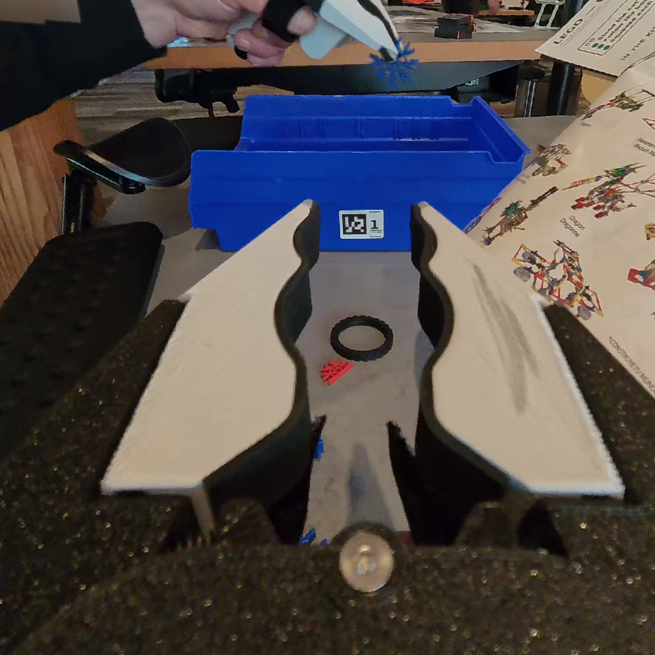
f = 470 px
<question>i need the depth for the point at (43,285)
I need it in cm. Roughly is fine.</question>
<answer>Its depth is about 38 cm.</answer>
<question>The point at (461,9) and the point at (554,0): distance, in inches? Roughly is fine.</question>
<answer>Roughly 32 in.</answer>
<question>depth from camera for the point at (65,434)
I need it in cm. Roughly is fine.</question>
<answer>It's about 8 cm away.</answer>
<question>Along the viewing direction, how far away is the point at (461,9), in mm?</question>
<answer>It's about 2202 mm away.</answer>
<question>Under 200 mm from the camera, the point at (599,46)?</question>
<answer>No</answer>
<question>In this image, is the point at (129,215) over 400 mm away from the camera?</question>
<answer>Yes</answer>
